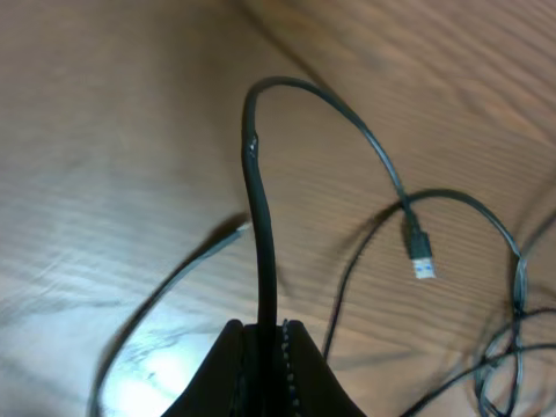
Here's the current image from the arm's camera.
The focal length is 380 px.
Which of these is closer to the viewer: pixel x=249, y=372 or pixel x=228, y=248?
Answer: pixel x=249, y=372
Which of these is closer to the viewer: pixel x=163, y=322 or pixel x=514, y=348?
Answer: pixel x=163, y=322
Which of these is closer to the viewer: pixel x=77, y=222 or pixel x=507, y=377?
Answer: pixel x=77, y=222
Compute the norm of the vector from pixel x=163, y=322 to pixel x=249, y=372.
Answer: 6.7 inches
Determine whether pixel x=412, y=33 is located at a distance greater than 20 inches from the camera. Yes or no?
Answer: no
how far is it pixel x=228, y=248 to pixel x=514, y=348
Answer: 10.3 inches
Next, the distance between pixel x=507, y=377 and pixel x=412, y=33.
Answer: 11.4 inches
